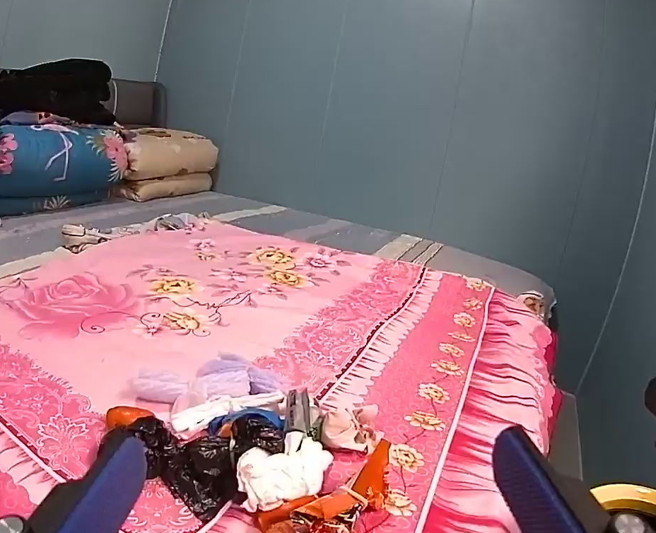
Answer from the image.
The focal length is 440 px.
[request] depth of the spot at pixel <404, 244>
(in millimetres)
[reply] 1736
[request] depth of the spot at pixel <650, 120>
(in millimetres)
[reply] 1368
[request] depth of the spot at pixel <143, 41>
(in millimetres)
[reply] 2296
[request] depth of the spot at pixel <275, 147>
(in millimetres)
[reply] 2184
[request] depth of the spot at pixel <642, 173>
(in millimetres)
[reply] 1427
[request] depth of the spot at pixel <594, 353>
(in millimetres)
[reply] 1611
